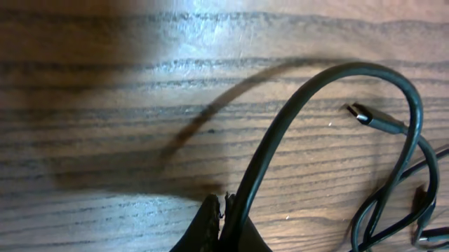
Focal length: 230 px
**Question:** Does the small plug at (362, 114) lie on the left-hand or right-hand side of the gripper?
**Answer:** right

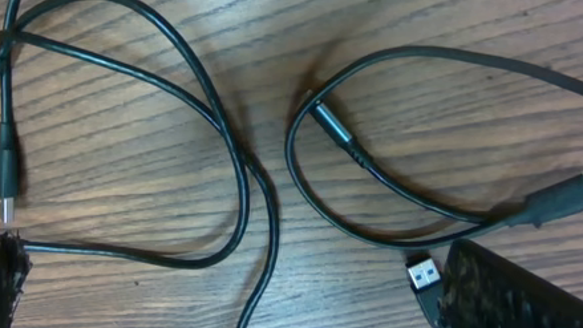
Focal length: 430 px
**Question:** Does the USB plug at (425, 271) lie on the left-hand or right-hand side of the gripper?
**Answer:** right

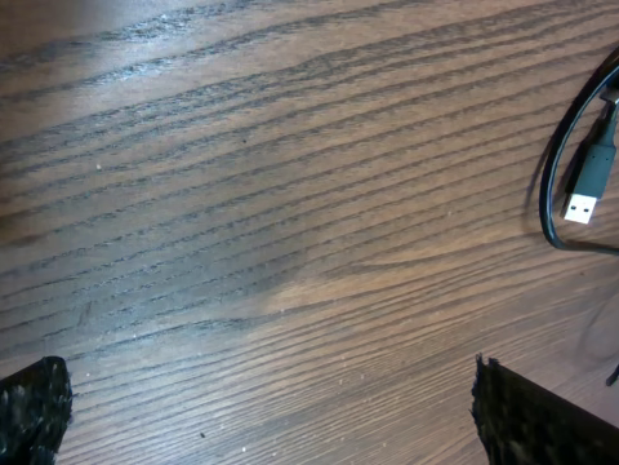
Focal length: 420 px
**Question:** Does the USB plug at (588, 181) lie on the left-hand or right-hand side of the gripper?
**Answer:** right

